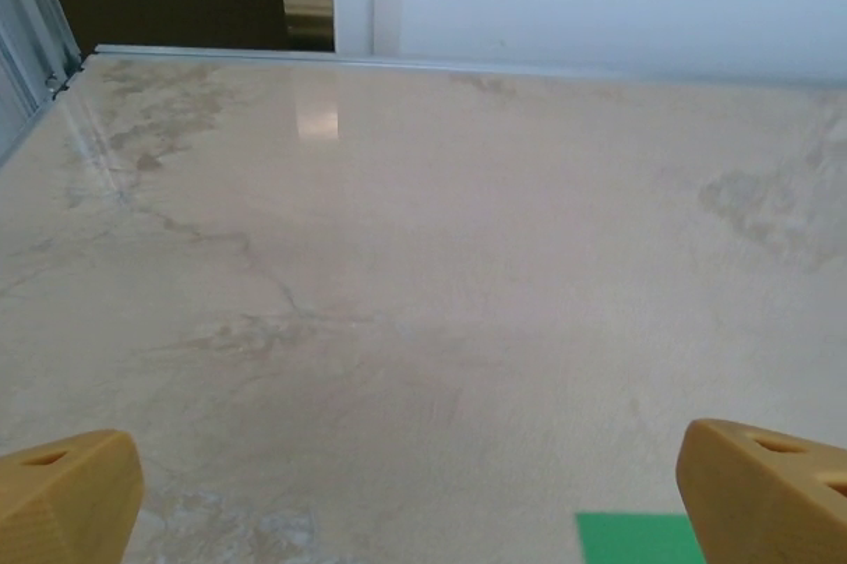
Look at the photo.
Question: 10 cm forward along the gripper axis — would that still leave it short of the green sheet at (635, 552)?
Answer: No.

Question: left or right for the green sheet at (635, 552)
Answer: Pretty sure it's right.

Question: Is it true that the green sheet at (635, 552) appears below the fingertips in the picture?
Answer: Yes.

